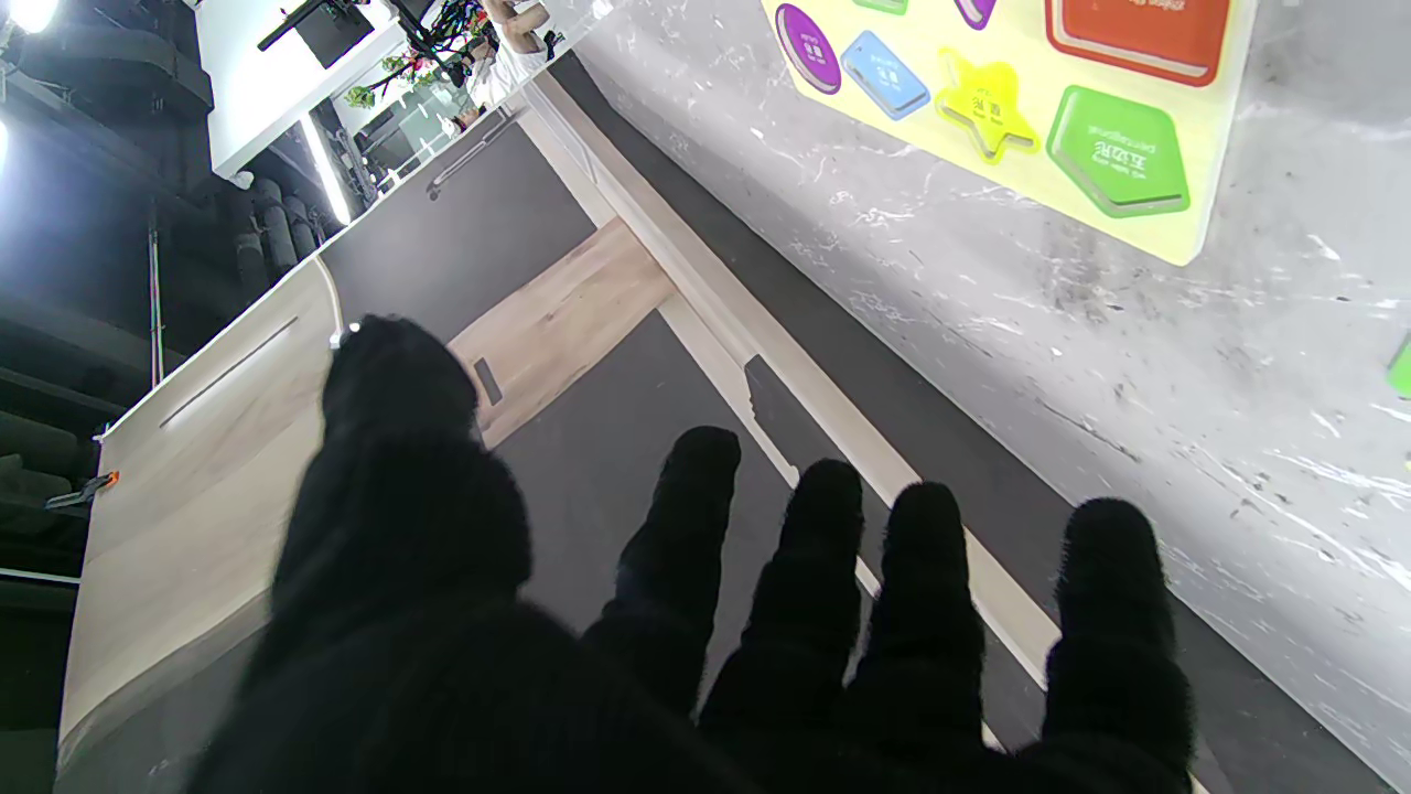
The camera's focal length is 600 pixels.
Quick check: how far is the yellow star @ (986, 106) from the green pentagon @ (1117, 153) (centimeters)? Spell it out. Five centimetres
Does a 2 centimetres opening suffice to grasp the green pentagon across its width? No
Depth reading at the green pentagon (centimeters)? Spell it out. Nineteen centimetres
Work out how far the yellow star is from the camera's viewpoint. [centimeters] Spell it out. Twenty-two centimetres
